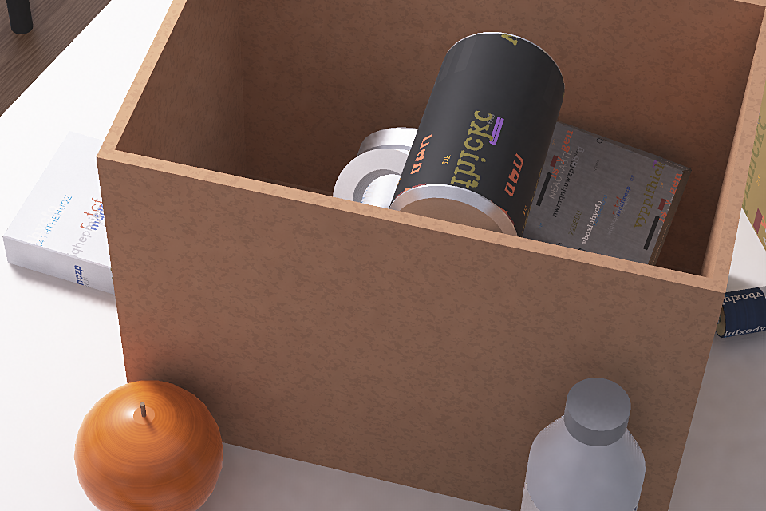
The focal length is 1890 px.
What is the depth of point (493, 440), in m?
0.986
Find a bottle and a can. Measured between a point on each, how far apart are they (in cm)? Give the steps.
Bottle: pixel (586, 455), depth ~ 88.7 cm
Can: pixel (483, 135), depth ~ 91.8 cm
Offset across the image ~ 15.9 cm
Depth offset = 91.8 - 88.7 = 3.1 cm
Total distance = sqrt(offset across the image**2 + depth offset**2) = sqrt(15.9**2 + 3.1**2) = 16.2 cm
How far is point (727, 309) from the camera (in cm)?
109.3
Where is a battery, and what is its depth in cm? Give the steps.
Pixel: (743, 312)
Edge pixels: (738, 291), (744, 333)
Size in the image = sqrt((744 - 738)**2 + (333 - 291)**2) = 42 px
Actual size ~ 2.5 cm
Distance from the camera = focal length * actual size / size in the image = 1890 * 2.5 / 42 = 112.5 cm
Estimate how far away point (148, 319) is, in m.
0.985
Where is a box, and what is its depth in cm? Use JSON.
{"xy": [605, 196], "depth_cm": 106.1}
